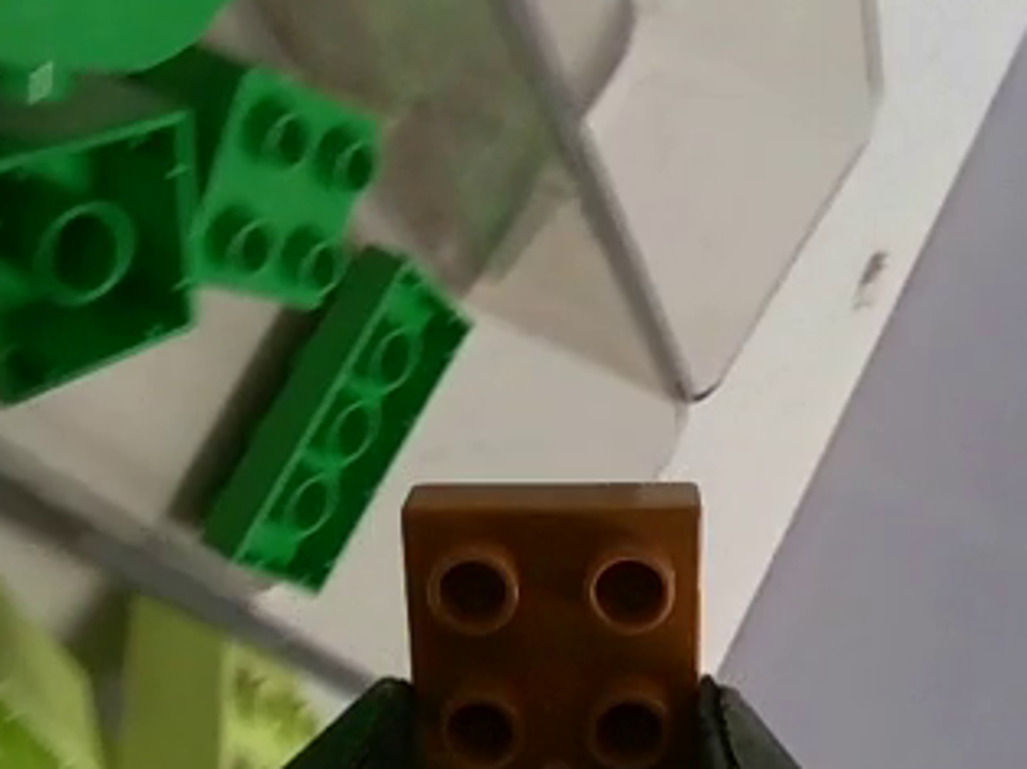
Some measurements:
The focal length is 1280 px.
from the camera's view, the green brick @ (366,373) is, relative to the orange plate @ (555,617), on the left.
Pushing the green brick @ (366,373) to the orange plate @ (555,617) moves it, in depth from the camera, closer
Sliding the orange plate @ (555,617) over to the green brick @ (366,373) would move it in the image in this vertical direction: up.
